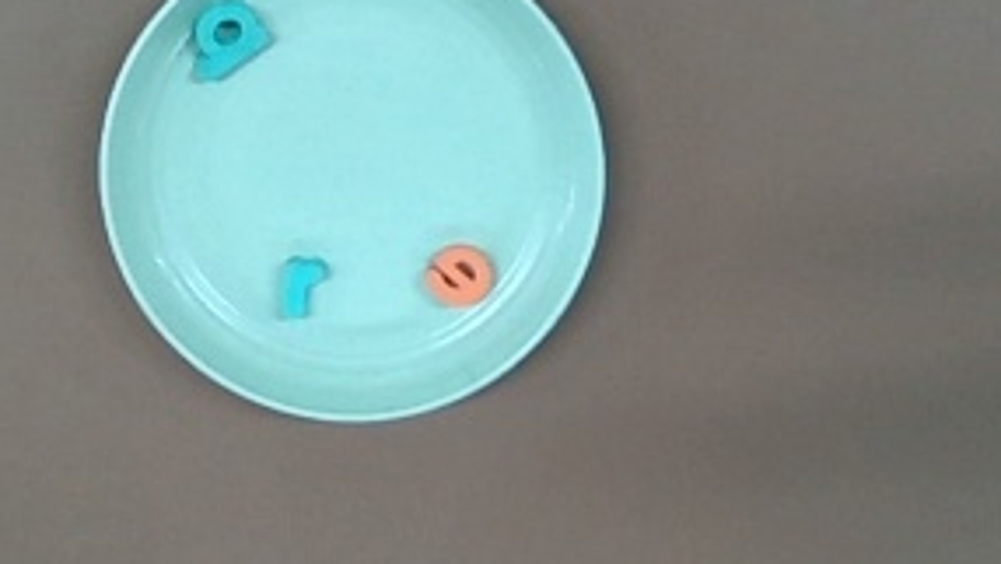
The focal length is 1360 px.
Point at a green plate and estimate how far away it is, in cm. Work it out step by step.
Position in the image: (351, 173)
Opposite edges: (99, 173), (607, 173)
Apparent span = 607 - 99 = 508 px
Actual span ≈ 20.1 cm
Depth = focal length × actual span / apparent span = 1360 × 20.1 / 508 = 53.8 cm
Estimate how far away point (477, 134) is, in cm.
54.9
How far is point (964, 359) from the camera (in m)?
0.574
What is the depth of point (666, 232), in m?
0.563
